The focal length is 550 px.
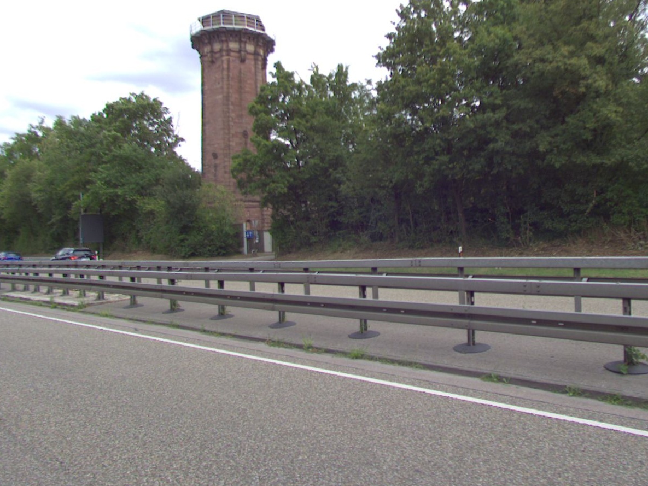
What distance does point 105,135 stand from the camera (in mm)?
61966

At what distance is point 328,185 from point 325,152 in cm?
196

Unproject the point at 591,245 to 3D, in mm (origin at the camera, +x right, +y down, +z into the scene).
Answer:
(11380, 111, 22422)

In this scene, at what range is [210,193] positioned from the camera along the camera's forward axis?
50149 millimetres

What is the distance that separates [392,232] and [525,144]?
10.3m

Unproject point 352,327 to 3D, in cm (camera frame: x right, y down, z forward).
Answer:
(51, 144, 949)

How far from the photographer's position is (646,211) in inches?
824

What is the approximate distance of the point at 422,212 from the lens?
28552 mm

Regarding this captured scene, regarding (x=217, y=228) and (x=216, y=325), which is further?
(x=217, y=228)

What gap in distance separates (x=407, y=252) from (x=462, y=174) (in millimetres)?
5289

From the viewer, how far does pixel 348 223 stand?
33.1 metres

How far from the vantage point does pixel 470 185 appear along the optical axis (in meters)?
25.7

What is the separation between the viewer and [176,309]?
1300cm

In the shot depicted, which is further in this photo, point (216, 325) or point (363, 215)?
point (363, 215)

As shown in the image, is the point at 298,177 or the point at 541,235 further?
the point at 298,177

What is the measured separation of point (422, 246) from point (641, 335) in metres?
23.0

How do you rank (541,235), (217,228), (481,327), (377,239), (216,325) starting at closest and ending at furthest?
(481,327) → (216,325) → (541,235) → (377,239) → (217,228)

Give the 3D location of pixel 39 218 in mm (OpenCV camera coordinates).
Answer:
(-38186, -3170, 76733)

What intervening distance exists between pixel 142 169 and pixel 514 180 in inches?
1563

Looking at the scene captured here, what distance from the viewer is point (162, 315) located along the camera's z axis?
12921mm

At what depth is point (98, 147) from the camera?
6048cm

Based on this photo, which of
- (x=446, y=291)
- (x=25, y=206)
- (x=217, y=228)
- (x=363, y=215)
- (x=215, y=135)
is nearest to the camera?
(x=446, y=291)

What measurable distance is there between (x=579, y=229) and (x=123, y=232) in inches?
1742
